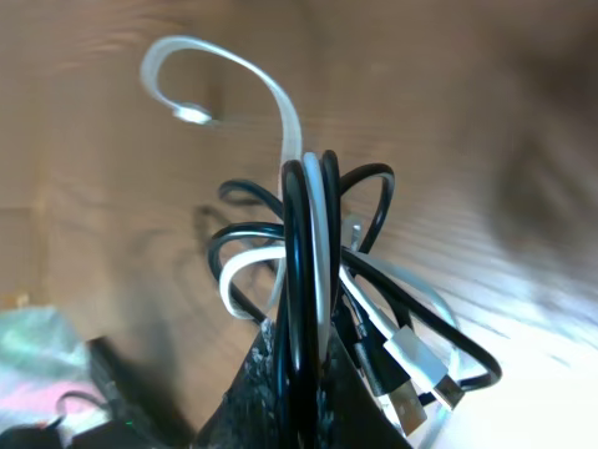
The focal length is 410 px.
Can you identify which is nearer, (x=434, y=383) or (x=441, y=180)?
(x=434, y=383)

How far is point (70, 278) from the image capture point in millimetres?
684

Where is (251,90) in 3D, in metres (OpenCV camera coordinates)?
(-0.033, -0.092, 0.275)

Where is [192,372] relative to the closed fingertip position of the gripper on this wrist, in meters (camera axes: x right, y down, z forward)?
(-0.098, 0.105, 0.283)

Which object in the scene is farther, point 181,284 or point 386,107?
point 181,284

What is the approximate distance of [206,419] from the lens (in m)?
0.365

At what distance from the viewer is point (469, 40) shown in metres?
0.168

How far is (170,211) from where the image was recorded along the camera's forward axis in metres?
0.381

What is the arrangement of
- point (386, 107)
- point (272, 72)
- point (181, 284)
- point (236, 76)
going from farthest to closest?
point (181, 284) > point (236, 76) > point (272, 72) > point (386, 107)

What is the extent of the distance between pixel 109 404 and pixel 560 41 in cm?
53.1

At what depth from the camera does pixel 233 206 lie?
303 mm

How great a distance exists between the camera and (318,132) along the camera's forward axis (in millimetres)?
233

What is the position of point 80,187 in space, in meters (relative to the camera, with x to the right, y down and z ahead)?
(-0.327, -0.055, 0.593)

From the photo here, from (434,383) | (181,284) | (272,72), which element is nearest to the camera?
(434,383)

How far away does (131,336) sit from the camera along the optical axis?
0.488 metres

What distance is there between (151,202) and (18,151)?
1.770 feet

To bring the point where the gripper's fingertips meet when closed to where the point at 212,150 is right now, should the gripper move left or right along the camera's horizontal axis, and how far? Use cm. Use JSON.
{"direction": "left", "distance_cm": 6.6}

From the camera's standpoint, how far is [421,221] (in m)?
0.191

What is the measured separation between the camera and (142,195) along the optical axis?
424mm

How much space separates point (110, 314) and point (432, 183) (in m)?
0.497

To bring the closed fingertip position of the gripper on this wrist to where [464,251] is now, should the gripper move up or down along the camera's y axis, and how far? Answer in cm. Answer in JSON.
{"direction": "up", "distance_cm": 2.3}

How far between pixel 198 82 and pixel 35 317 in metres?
0.782

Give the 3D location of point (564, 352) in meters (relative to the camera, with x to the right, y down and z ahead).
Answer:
(0.100, 0.048, 0.153)

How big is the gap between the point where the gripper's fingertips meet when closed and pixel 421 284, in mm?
100

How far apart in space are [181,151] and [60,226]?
18.93 inches

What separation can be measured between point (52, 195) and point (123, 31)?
42.6 cm

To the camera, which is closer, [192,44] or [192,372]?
[192,44]
